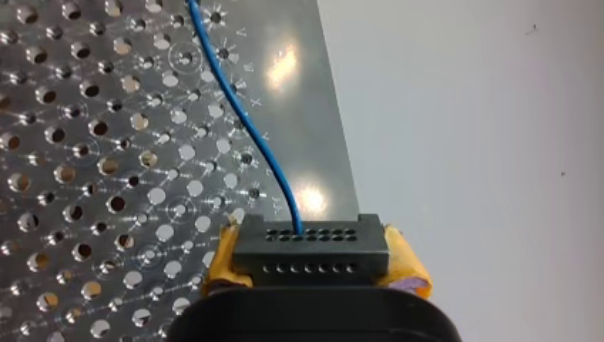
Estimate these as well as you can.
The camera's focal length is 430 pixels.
[request] distance camera the spot at pixel [202, 250]
[reply] 23.3 cm
[request] Along the viewing direction, how far away is the spot at pixel [201, 262]?
[reply] 23.2 cm
[request] Guess how far the spot at pixel [130, 160] is from the lens.
[reply] 22.3 cm
[request] In this picture, how far from the camera is the spot at pixel [120, 175]?
[reply] 22.2 cm
